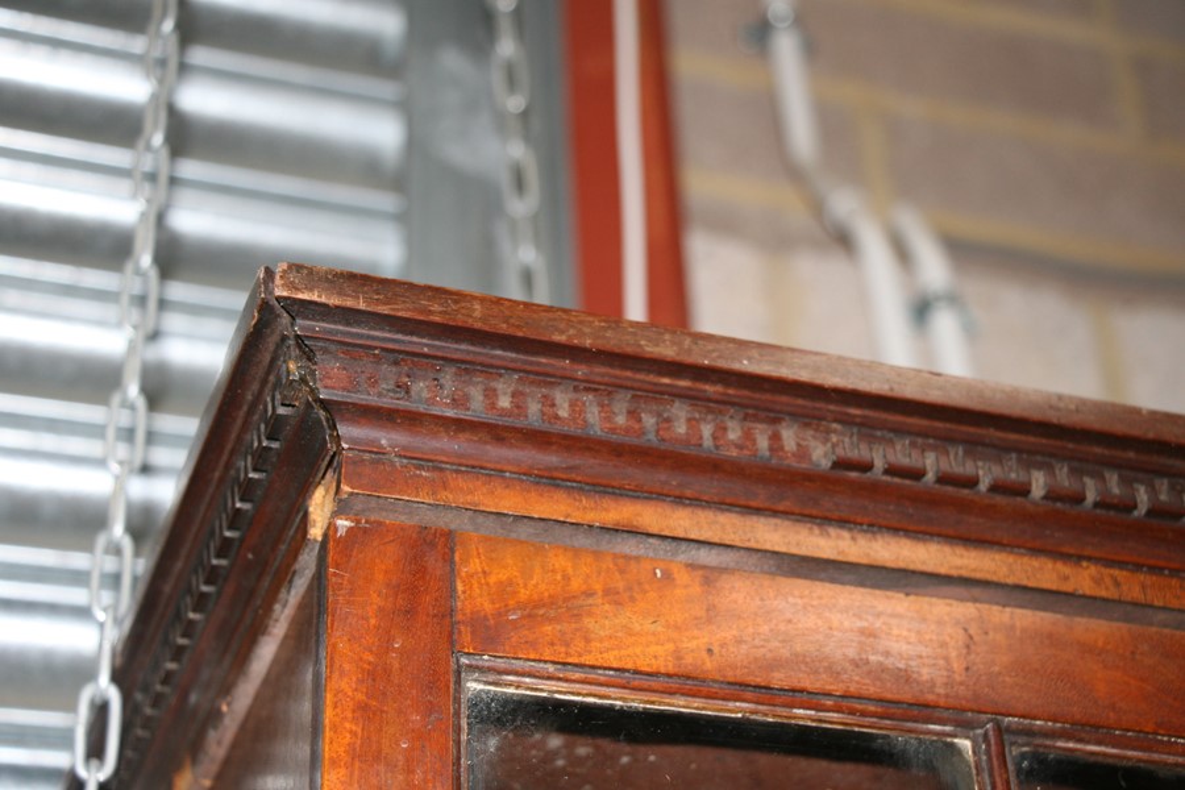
Report the depth value at the white electrical conduit located at [874, 274]. Reply in plain English.
Answer: 5.7 feet from the camera.
Report the depth value at the chipped wood corner. Reply in plain English.
Answer: 3.5 feet from the camera.
Report the depth value at the surface at [890, 524]. Reply in plain English.
Answer: 3.6 feet from the camera.
Report the depth value at the surface at [398, 137]. Reply in plain English.
Answer: 5.6 feet from the camera.
Report the depth value at the surface at [217, 65]. Reply in plain English.
Answer: 5.4 feet from the camera.
